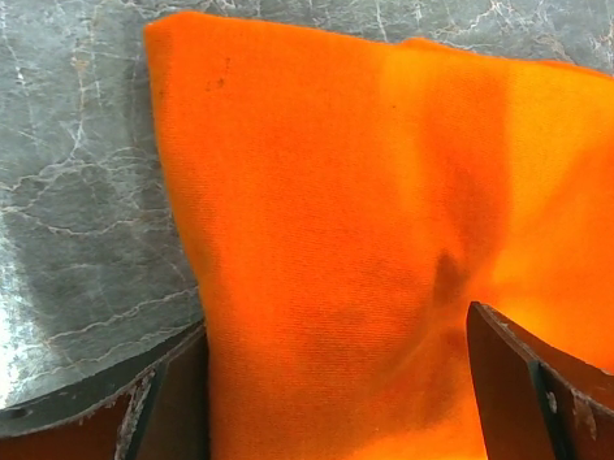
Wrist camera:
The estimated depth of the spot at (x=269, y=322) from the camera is 5 inches.
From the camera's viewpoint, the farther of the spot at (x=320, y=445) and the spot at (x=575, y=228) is the spot at (x=575, y=228).
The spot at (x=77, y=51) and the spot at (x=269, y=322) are 3 inches apart.
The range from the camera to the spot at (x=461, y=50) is 6 inches.
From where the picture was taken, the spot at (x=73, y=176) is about 5 inches away.
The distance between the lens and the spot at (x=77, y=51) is 5 inches.
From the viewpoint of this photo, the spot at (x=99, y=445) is 3 inches away.
